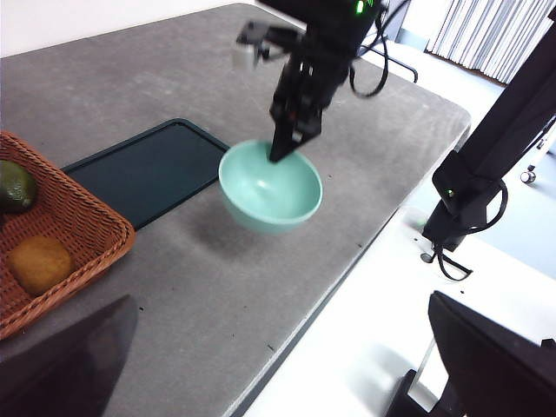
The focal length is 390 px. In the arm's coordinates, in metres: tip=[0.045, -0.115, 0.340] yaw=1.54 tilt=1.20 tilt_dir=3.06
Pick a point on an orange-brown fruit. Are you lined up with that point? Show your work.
Orange-brown fruit: pixel (40, 264)
Spot straight below the gripper: below the picture
Error right in the picture ~ -0.226 m
Error up in the picture ~ 0.201 m
Picture right, in the arm's axes = (cos(yaw), sin(yaw)) = (cos(1.54), sin(1.54)) = (0.031, 1.000)
Picture up, in the arm's axes = (-sin(yaw), cos(yaw)) = (-1.000, 0.031)
Move = error right * picture right + error up * picture up = -0.226 * (0.031, 1.000) + 0.201 * (-1.000, 0.031) = (-0.208, -0.220) m
Target = tip + move = (0.045, -0.115) + (-0.208, -0.220) = (-0.163, -0.335) m
Distance to move = sqrt((-0.208)**2 + (-0.220)**2) = 0.303 m
Lined up (within 0.02 m)? 0.303 >= 0.02, so no
